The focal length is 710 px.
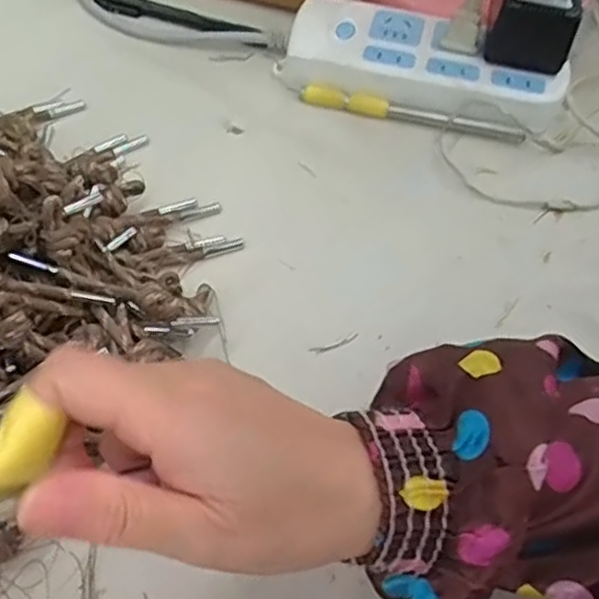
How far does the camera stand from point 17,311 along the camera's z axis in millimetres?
310

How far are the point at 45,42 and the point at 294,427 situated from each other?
40.0 cm

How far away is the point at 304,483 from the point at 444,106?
0.328 metres

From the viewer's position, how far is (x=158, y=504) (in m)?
0.199

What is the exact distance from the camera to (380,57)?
475 mm

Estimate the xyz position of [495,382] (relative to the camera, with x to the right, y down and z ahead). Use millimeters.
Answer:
(68, 29, 249)

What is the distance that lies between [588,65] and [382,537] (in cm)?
40.6

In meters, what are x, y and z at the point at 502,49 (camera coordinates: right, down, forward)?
(0.131, -0.161, 0.470)

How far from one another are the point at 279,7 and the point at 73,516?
439mm

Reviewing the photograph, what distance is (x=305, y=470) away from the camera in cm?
21.8

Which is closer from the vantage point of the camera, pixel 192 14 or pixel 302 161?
pixel 302 161

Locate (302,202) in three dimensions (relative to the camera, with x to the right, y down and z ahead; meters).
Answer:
(0.002, -0.058, 0.432)

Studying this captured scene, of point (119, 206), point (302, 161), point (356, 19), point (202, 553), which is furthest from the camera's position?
point (356, 19)

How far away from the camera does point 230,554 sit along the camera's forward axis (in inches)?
8.15

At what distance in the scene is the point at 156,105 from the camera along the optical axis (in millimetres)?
476

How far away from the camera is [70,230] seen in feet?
1.128

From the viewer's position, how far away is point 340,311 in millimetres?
390

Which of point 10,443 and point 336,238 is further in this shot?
point 336,238

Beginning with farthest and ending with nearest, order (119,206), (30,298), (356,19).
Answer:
(356,19) → (119,206) → (30,298)

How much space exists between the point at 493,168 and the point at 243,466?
319 millimetres

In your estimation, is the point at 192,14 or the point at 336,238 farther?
the point at 192,14

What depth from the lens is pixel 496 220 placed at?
434mm

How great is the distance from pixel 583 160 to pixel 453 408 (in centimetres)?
28.1
